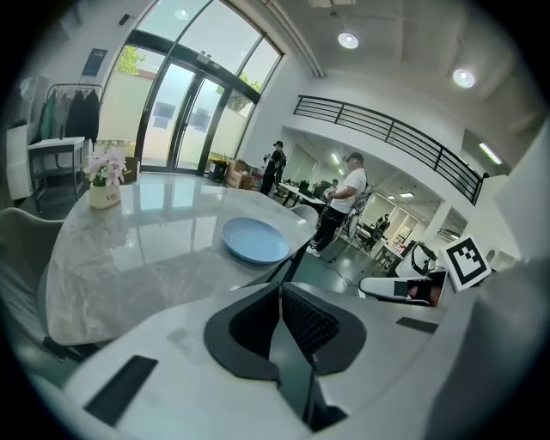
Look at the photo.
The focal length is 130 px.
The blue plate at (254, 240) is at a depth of 48.3 cm.
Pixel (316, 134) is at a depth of 341.5 cm.
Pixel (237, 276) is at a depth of 31.2 cm.
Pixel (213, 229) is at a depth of 43.7 cm.
